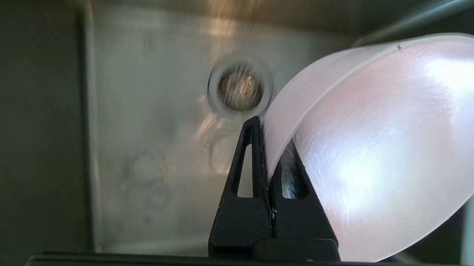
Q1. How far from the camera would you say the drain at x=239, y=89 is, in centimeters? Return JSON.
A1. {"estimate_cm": 44.3}

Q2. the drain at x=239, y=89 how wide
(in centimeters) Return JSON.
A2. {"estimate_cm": 12.2}

